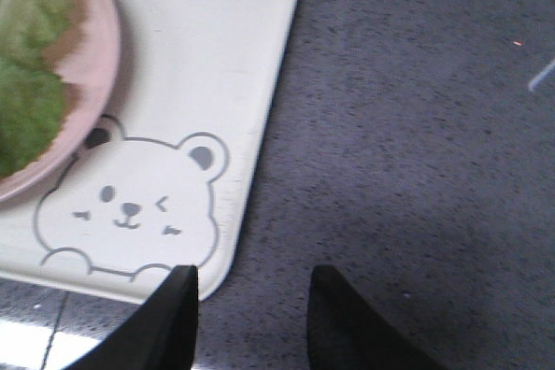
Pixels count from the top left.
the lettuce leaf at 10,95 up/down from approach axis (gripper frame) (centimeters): up 1.9
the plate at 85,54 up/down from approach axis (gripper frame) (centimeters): up 4.1
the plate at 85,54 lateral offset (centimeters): left 11.1
